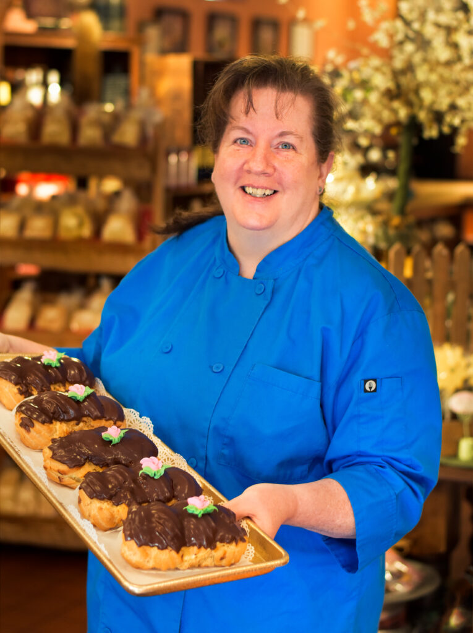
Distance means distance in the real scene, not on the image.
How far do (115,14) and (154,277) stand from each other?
591 cm

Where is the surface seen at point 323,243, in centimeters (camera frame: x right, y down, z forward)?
(18, -15, 162)

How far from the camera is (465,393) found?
298 centimetres

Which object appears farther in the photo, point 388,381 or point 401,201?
point 401,201

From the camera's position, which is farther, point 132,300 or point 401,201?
point 401,201

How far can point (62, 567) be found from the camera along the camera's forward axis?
364 cm

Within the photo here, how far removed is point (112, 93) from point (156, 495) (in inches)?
208

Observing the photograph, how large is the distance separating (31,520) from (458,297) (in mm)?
2368

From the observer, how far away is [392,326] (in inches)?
57.5

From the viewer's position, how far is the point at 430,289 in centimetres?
414

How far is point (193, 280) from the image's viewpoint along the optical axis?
179cm

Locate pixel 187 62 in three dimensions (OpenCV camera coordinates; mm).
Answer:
(-306, -1595, 4895)

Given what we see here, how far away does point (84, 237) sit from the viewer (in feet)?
12.1

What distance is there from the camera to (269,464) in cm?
150

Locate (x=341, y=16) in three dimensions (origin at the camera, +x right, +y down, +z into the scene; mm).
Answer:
(1325, -3778, 9844)

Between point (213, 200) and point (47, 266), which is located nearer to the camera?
point (213, 200)

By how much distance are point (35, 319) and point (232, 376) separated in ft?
8.03

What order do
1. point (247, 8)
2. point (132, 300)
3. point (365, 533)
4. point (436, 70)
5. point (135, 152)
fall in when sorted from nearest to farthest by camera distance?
1. point (365, 533)
2. point (132, 300)
3. point (135, 152)
4. point (436, 70)
5. point (247, 8)

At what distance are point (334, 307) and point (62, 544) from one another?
8.48 ft

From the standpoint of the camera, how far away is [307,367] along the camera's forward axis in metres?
1.49

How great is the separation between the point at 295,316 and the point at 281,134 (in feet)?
1.19

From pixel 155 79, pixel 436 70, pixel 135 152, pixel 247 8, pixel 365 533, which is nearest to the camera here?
pixel 365 533

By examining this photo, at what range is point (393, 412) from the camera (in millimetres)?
1387
